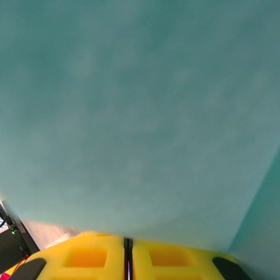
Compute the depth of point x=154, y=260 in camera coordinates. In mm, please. Approximately 70 millimeters.
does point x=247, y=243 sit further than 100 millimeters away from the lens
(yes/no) No.
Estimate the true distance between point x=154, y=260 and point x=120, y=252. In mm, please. Approximately 12 millimeters.
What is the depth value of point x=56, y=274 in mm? Approximately 55 millimeters.
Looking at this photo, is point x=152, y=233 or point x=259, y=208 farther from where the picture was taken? Point x=152, y=233.
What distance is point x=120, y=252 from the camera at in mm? Approximately 65 millimeters.
